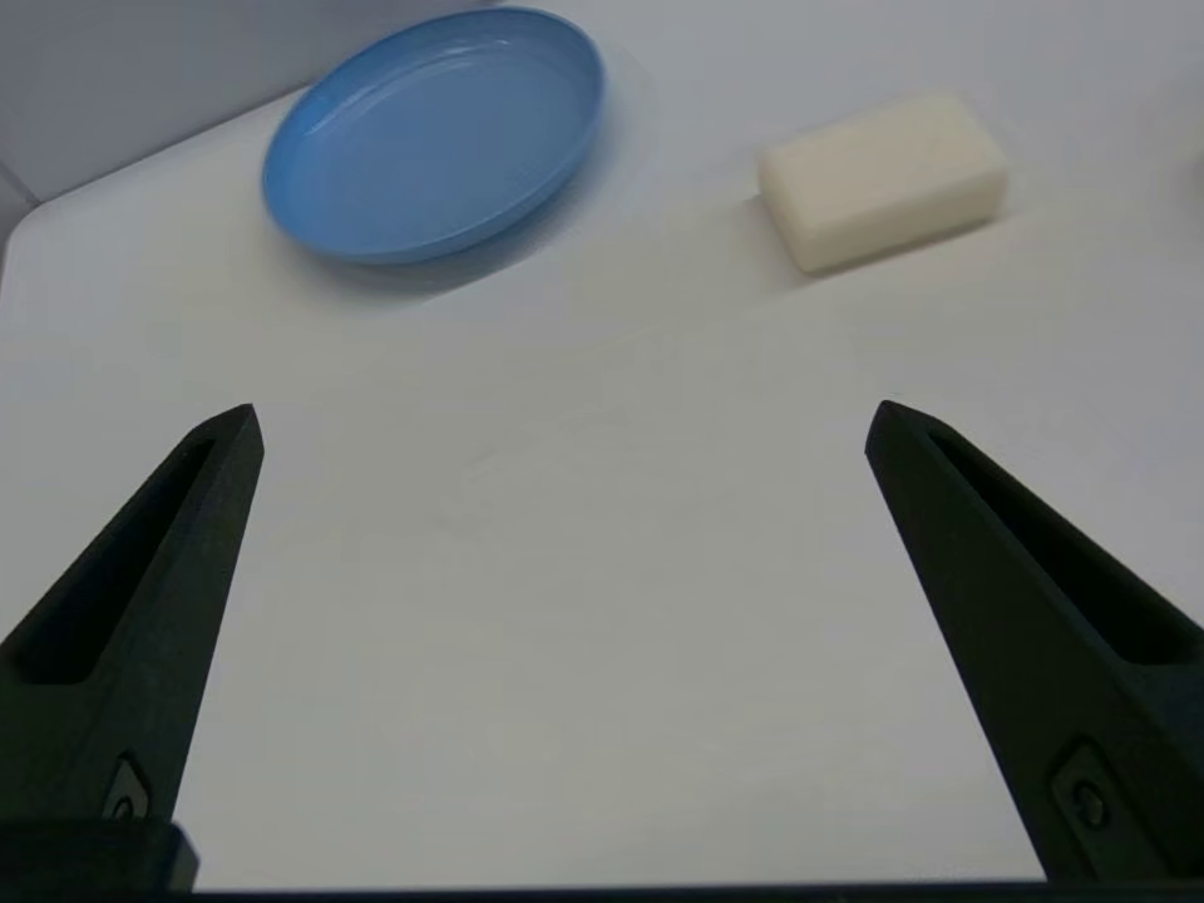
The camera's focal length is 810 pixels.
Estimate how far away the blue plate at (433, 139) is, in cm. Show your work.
Real span ≈ 19.8 cm
Edge pixels: (268, 205), (602, 71)
Span in the image = √((602 − 268)² + (205 − 71)²) = 360 px
Depth = focal length × real span / span in the image = 810 × 19.8 / 360 = 44.5 cm
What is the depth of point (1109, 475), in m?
0.274
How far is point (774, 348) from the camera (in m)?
0.338
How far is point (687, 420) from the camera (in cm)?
33.2
